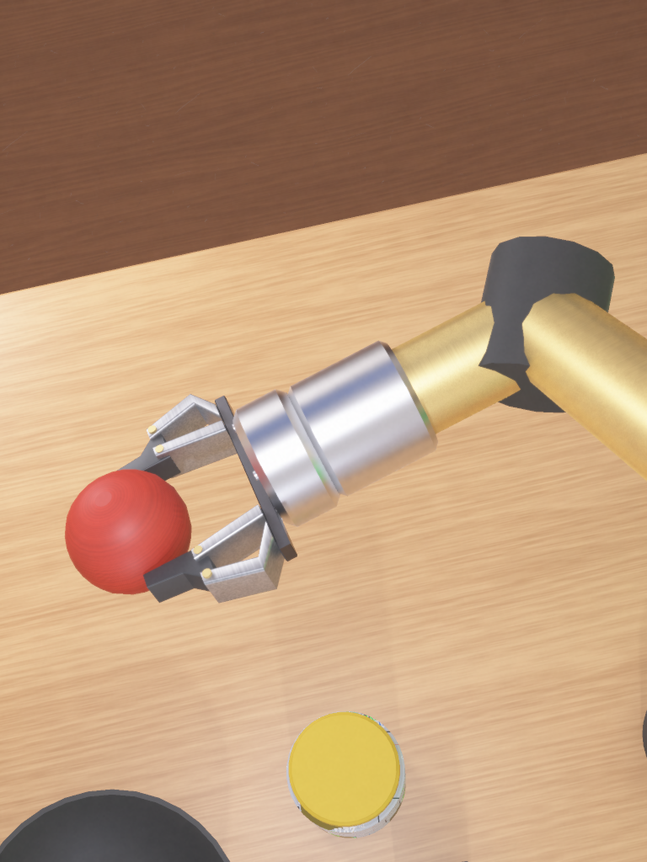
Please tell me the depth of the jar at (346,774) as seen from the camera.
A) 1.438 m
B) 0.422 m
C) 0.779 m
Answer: C
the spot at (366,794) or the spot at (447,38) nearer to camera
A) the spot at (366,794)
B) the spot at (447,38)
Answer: A
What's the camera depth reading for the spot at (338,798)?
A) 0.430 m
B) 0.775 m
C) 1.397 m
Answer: B
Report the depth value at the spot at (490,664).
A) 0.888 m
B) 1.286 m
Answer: A
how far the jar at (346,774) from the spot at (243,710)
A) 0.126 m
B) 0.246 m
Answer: A
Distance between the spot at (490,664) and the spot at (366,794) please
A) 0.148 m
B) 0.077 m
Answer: A
